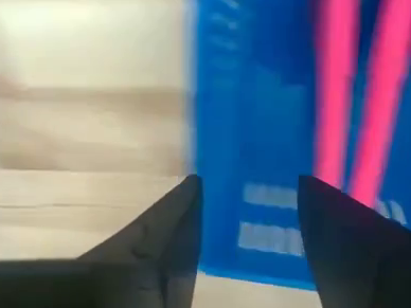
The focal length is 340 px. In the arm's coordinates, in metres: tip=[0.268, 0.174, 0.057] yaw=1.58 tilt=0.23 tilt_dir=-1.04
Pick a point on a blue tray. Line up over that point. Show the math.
Blue tray: pixel (253, 97)
Where the gripper would land: (267, 111)
Gap right in the image ≈ -0.007 m
Gap up in the image ≈ 0.006 m
Image right, in the arm's axes = (cos(yaw), sin(yaw)) = (cos(1.58), sin(1.58)) = (-0.009, 1.000)
Image up, in the arm's axes = (-sin(yaw), cos(yaw)) = (-1.000, -0.009)
Move = gap right × image right + gap up × image up = -0.007 × (-0.009, 1.000) + 0.006 × (-1.000, -0.009) = (-0.006, -0.007) m
Goal = tip + move = (0.268, 0.174) + (-0.006, -0.007) = (0.262, 0.167) m
Distance to move = √((-0.006)² + (-0.007)²) = 0.009 m
Lined up already (within 0.02 m)? 0.009 < 0.02, so yes
